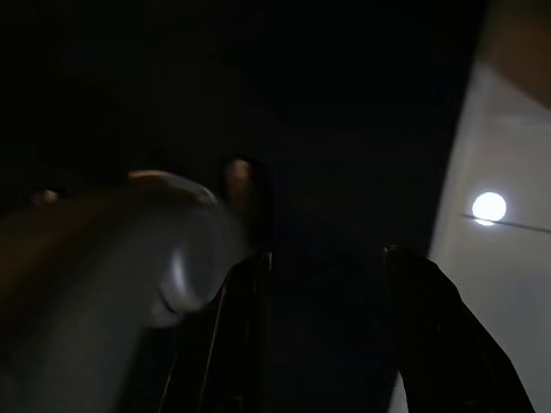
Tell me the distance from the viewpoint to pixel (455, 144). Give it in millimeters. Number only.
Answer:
588
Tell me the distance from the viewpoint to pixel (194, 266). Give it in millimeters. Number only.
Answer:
288
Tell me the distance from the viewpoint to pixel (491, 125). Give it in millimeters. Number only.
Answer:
584
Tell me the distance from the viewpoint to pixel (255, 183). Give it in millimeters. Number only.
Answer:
597
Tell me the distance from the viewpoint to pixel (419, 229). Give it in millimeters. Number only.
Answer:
602
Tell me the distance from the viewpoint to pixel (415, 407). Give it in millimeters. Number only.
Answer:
81
